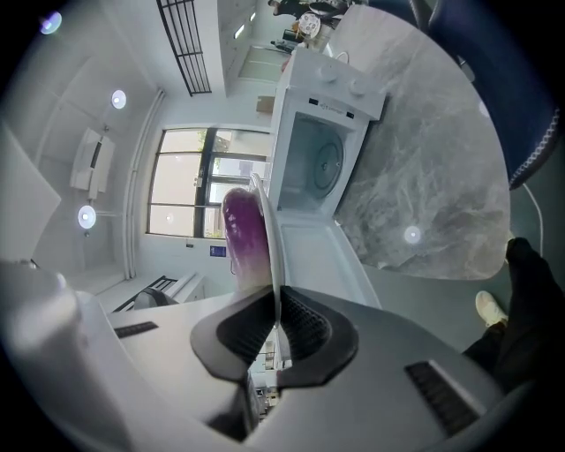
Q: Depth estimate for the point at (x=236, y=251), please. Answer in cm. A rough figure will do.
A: 11 centimeters
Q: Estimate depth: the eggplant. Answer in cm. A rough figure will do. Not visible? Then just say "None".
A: 11 centimeters
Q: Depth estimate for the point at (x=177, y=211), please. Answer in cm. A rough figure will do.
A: 326 centimeters
